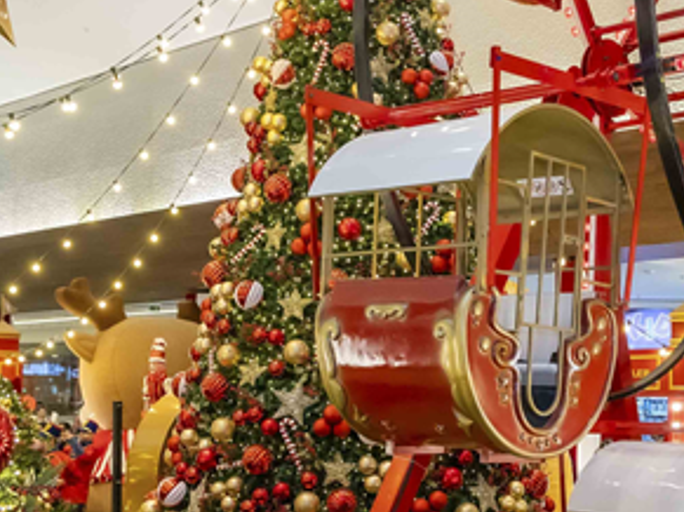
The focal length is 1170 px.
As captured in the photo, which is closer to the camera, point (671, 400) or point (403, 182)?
point (403, 182)

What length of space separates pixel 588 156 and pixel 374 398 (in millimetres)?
1333

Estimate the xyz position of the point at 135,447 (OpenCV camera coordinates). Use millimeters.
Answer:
(-1659, 1540, 9348)

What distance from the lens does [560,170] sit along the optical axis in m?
4.90

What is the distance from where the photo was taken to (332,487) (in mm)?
6692

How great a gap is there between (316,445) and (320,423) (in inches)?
5.7

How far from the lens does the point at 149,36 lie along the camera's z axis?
13335mm

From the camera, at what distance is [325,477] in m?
6.70

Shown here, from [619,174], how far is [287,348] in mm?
2601

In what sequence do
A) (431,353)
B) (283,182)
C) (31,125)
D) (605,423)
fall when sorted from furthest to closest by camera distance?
(31,125)
(283,182)
(605,423)
(431,353)

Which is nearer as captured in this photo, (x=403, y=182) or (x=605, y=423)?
(x=403, y=182)

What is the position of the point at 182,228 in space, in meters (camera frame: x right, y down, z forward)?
(-1.76, -0.29, 12.91)

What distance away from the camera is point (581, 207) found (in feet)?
14.0

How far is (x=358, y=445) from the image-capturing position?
6782mm

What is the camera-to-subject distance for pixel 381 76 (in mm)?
6962

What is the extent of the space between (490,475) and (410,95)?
7.63ft

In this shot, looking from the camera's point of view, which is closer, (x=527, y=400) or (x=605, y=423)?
(x=527, y=400)

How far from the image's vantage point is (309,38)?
23.1 ft

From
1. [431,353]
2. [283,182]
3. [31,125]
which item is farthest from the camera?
[31,125]

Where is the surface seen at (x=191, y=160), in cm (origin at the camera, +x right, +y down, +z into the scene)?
(-167, -105, 1306)

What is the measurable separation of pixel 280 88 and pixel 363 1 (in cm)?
206

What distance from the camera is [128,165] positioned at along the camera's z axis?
13.9 m

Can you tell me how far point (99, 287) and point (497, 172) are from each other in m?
11.4
